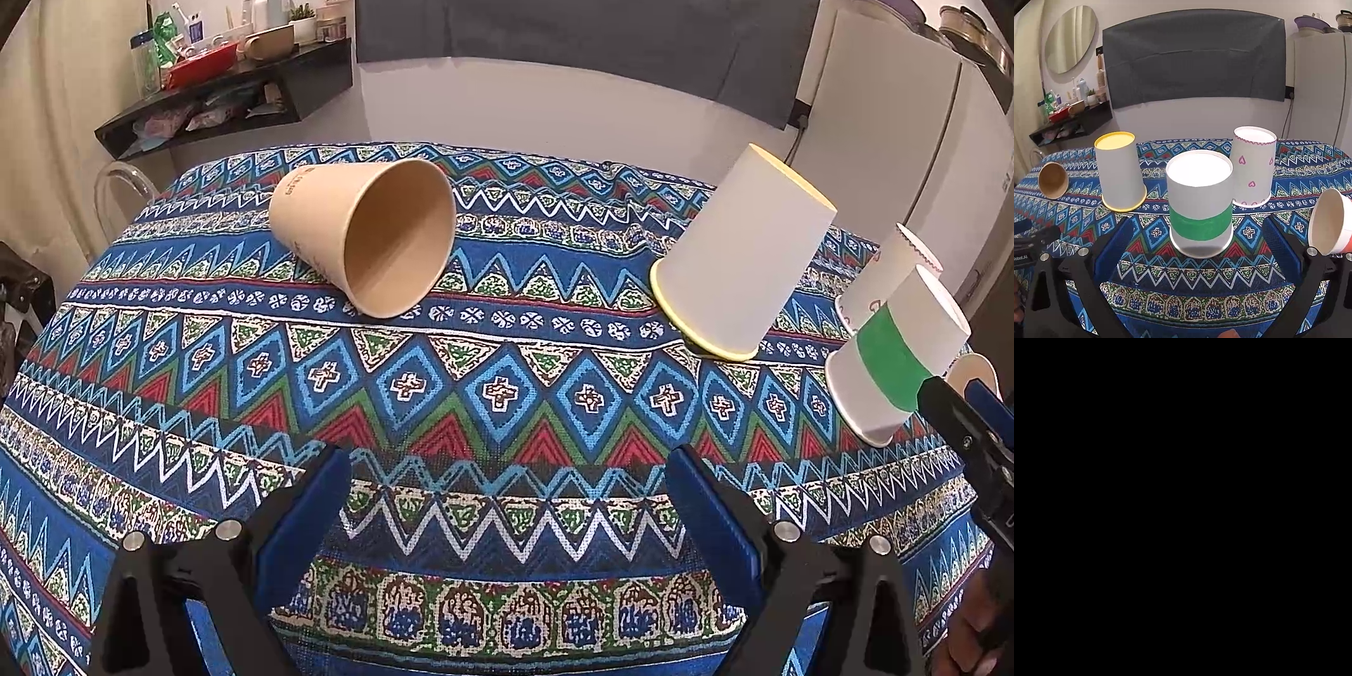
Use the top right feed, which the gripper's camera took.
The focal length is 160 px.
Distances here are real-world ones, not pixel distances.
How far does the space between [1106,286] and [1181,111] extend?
96.8 centimetres

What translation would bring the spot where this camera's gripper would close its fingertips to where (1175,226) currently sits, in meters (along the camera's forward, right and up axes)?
(0.012, -0.019, -0.012)

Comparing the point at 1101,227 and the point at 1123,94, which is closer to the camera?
the point at 1101,227

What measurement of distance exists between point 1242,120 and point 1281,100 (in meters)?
0.314

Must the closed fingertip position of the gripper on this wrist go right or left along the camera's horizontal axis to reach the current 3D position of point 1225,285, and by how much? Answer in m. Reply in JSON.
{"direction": "right", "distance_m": 0.025}

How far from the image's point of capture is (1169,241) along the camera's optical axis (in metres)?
0.167

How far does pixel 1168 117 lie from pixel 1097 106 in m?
0.472

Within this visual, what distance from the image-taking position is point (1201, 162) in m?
0.129

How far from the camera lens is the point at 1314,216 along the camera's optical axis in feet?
0.464

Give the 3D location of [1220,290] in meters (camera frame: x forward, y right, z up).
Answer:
(0.113, 0.032, -0.112)

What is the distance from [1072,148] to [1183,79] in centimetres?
108.1

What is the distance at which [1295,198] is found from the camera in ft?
0.636

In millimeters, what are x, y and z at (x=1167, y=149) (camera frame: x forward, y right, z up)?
(356, -35, 45)

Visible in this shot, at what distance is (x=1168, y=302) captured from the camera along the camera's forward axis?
4.25 inches

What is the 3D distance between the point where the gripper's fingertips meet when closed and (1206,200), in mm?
25

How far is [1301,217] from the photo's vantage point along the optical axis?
164 millimetres

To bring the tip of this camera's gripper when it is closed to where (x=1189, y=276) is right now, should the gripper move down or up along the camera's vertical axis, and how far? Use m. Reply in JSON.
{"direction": "down", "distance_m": 0.064}

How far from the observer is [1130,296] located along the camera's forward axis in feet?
0.368

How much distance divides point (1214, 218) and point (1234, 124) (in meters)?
0.954

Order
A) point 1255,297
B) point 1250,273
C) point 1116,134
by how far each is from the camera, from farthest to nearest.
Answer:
point 1116,134
point 1250,273
point 1255,297

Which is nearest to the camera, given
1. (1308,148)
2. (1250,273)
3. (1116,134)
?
(1250,273)

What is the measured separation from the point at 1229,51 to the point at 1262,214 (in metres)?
0.929

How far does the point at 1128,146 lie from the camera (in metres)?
0.178

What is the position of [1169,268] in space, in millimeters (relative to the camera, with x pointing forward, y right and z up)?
(139, -15, -100)

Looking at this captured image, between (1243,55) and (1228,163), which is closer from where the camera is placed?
(1228,163)

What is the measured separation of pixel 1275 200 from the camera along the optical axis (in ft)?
0.647

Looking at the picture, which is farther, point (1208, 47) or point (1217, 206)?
point (1208, 47)
